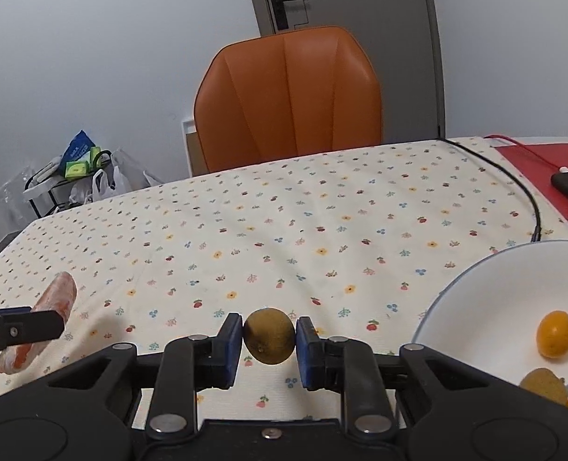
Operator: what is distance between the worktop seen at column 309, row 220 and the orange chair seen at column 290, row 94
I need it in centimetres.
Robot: Roughly 66.2 cm in a straight line.
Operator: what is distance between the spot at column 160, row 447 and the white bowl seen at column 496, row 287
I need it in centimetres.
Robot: Roughly 18.0 cm in a straight line.
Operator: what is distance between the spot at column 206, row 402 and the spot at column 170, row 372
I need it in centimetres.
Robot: Roughly 12.2 cm in a straight line.
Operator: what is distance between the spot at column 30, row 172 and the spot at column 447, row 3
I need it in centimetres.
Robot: Roughly 265.2 cm in a straight line.
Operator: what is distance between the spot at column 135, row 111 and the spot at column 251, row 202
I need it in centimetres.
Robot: Roughly 170.1 cm in a straight line.
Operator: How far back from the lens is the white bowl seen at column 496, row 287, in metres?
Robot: The depth is 0.165 m.
